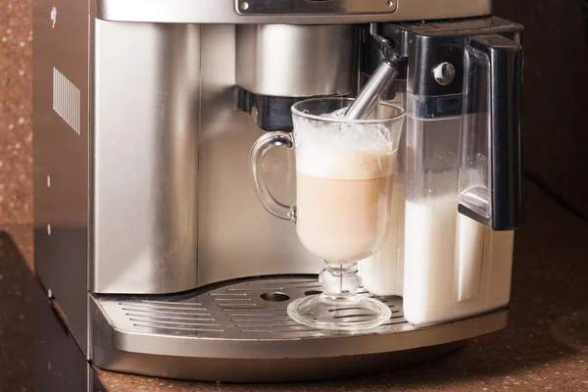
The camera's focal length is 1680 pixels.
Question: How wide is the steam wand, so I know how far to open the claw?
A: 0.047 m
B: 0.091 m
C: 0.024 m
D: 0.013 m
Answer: D

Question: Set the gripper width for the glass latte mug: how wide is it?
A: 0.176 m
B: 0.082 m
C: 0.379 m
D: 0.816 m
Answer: B

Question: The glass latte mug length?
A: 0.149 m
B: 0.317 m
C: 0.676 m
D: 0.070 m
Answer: A

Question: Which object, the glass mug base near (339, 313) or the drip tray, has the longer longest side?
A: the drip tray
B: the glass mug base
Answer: A

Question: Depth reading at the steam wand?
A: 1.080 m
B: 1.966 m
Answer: A

